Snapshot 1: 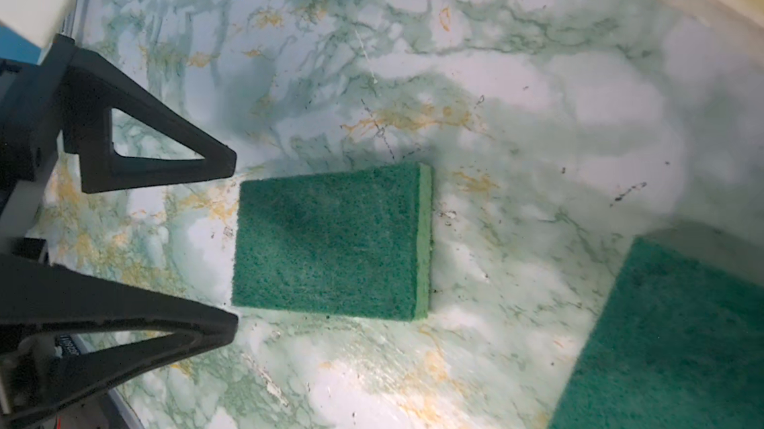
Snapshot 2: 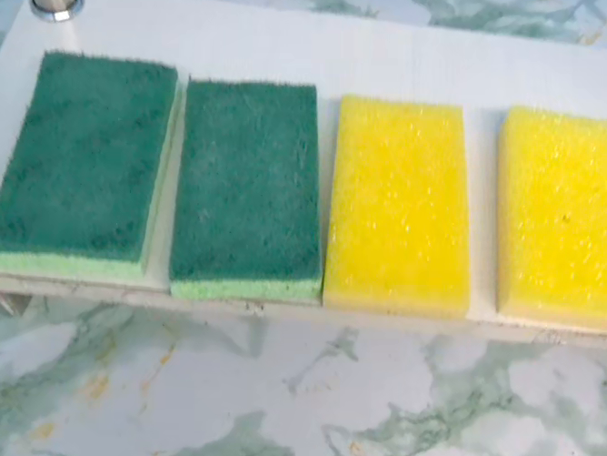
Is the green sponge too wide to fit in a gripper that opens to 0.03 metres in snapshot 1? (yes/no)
Yes.
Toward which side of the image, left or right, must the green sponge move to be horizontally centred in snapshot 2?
Right.
